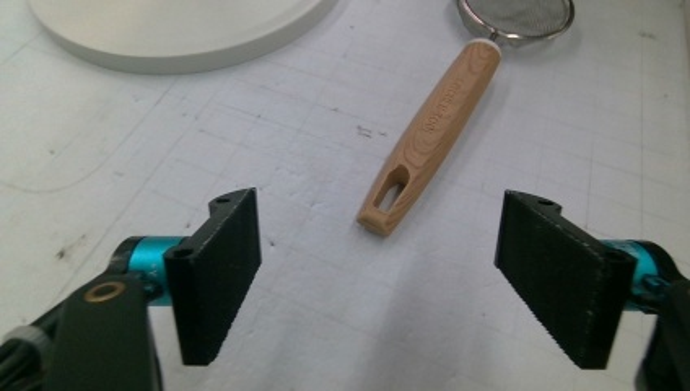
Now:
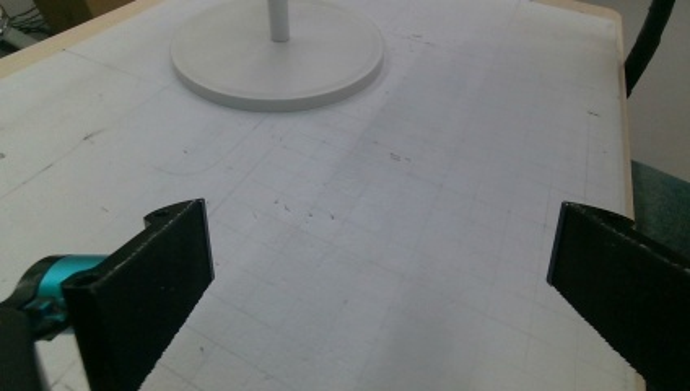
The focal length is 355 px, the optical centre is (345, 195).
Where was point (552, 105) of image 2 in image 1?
[587, 26]
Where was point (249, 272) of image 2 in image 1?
hidden
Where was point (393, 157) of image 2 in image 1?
[361, 132]
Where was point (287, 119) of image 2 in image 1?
[206, 84]
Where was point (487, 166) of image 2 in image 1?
[499, 136]
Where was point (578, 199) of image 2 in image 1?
[632, 178]
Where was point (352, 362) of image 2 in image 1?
out of view
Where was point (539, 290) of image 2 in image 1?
hidden
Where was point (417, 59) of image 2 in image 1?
out of view
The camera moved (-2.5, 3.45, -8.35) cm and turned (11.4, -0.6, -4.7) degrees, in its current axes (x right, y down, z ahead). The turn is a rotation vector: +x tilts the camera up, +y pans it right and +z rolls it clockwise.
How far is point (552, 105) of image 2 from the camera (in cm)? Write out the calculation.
Same point in image 1: (587, 26)
Lens distortion: small
Without the rotation = (587, 26) rotated by (-11.4, 0.6, 4.7) degrees = (586, 124)
Shift in x = 586 - 552 = 34 px
Pixels from centre = 586 - 345 = 241 px
Depth = (focal length · move right - pixels from centre · move ahead) / shift = (355 · (-2.5) - 241 · (-8.35)) / 34 = (-887.5 - (-2012.35)) / 34 = 1124.85 / 34 = 33.1 cm
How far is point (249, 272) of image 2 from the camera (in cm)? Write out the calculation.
Same point in image 1: hidden, so can't triangulate
Depth by eye ≈ 20.3 cm
